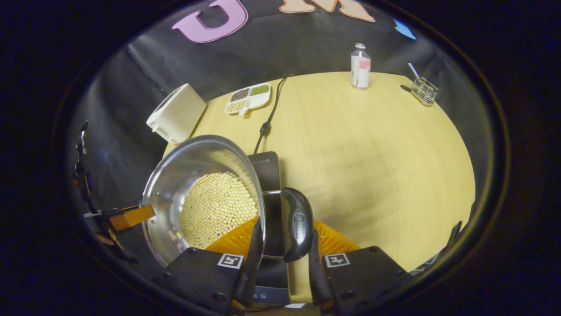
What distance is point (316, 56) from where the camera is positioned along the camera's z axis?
396mm

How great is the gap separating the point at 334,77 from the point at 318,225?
0.574 m

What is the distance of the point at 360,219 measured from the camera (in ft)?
0.659

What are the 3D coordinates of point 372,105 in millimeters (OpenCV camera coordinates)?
(267, -187, 319)

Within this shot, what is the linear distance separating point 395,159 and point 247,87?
1.869ft

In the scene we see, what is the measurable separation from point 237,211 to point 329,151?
0.721ft

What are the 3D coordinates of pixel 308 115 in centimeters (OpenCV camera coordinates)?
(7.3, -13.7, 34.9)

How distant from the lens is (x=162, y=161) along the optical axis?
20.7 cm

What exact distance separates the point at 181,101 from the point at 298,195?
513 mm

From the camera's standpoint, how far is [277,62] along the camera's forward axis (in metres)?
0.432

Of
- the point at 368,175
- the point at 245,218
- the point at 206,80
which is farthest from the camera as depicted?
the point at 206,80

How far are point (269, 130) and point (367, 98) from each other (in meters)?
0.326

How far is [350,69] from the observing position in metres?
0.435

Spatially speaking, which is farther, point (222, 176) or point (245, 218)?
point (222, 176)

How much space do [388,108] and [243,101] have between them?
18.29 inches

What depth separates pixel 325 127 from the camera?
31.7cm

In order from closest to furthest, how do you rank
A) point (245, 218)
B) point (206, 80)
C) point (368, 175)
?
point (245, 218)
point (368, 175)
point (206, 80)

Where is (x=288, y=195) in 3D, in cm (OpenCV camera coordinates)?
(0.7, 3.4, 12.5)

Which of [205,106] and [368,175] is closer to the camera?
[368,175]

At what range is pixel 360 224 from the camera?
0.646 feet

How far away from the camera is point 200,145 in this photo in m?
0.207

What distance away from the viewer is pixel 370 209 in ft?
0.670

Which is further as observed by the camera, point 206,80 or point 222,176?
point 206,80
